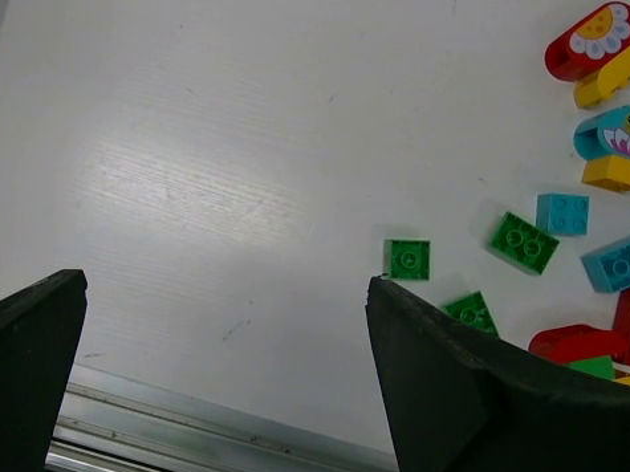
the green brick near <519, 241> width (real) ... 3.3cm
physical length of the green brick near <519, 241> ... 4.7cm
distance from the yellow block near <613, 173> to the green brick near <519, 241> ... 8.8cm
